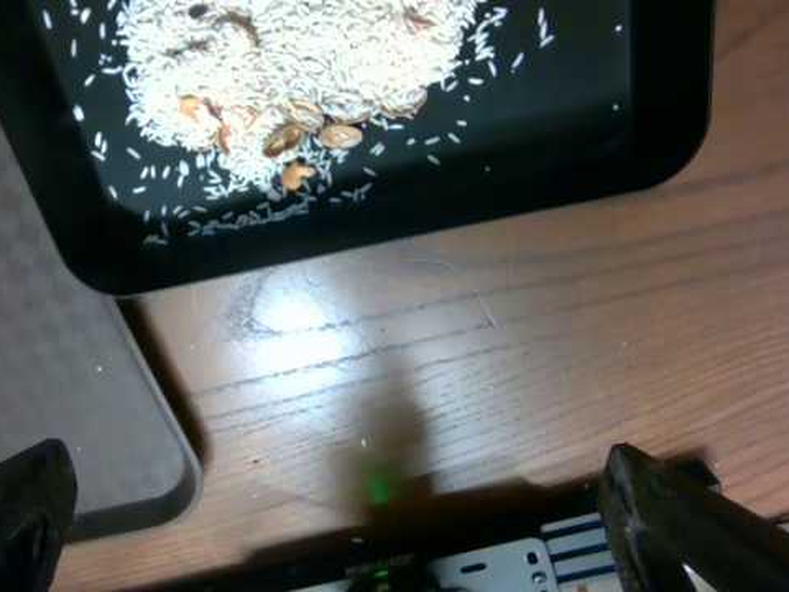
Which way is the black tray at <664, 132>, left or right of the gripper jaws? The answer is right.
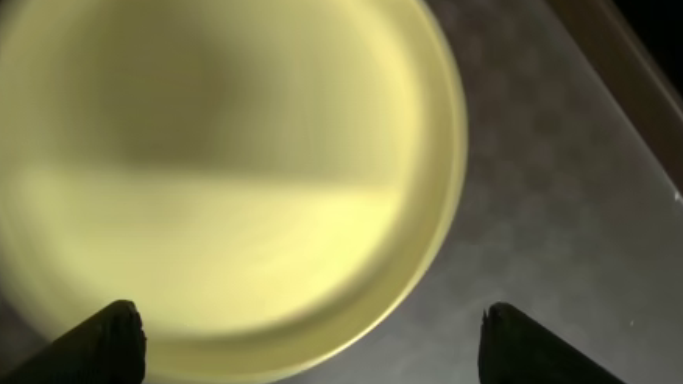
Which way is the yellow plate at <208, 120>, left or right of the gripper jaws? The answer is left.
